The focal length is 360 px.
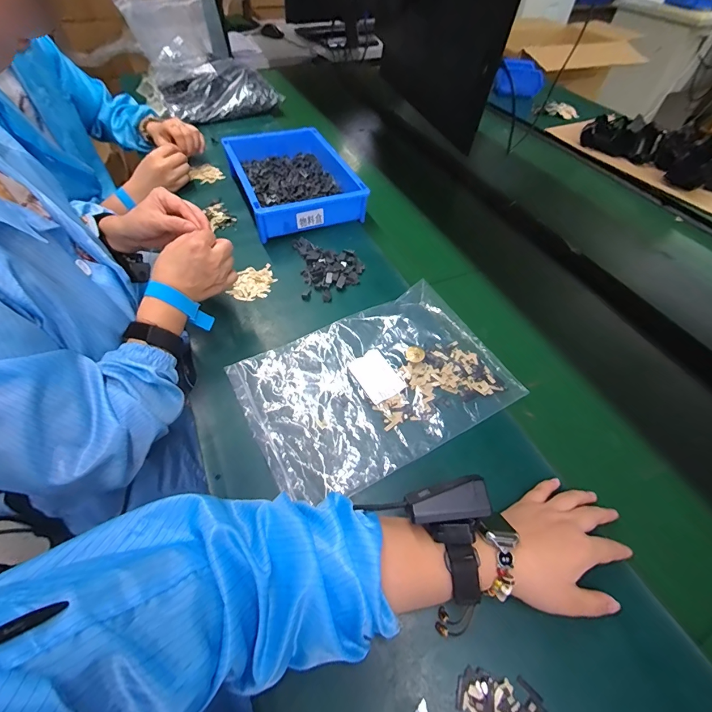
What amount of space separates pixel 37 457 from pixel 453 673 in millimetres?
407

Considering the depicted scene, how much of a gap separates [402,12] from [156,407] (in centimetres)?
102.2

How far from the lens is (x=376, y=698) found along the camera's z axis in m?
0.296

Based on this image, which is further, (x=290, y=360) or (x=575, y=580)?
(x=290, y=360)

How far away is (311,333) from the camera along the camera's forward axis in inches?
20.46

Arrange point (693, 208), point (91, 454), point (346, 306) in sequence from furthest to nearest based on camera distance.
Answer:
point (693, 208)
point (346, 306)
point (91, 454)

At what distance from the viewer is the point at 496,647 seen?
0.315 meters

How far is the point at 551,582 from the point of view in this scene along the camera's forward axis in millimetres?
300

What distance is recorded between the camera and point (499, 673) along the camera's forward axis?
305mm

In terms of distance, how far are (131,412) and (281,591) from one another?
237mm

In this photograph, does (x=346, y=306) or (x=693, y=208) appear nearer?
(x=346, y=306)

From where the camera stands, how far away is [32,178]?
444 millimetres

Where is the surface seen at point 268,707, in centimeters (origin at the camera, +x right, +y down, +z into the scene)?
(-7.0, 28.3, 29.1)

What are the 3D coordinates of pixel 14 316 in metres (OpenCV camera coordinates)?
(-0.284, -0.033, 0.300)

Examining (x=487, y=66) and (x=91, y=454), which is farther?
(x=487, y=66)

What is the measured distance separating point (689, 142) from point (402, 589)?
1.097m

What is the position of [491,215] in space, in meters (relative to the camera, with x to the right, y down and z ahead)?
(0.321, -0.333, 0.852)

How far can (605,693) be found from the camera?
29.3 cm

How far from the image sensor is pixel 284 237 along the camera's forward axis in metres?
0.664

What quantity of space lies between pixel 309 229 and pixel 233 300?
0.208 m

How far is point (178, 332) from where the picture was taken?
17.28 inches

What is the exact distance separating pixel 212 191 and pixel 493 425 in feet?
2.405

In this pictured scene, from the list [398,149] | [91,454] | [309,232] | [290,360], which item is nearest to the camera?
[91,454]
